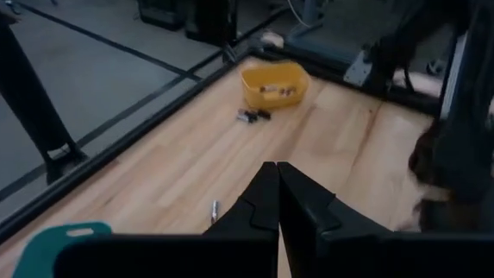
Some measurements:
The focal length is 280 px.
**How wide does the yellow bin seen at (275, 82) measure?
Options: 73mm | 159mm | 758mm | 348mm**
159mm

